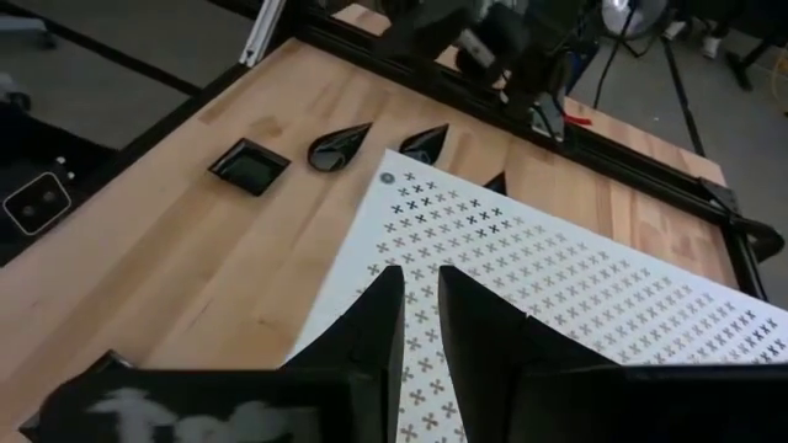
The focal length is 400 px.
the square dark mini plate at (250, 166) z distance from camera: 0.427 m
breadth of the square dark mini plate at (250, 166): 0.060 m
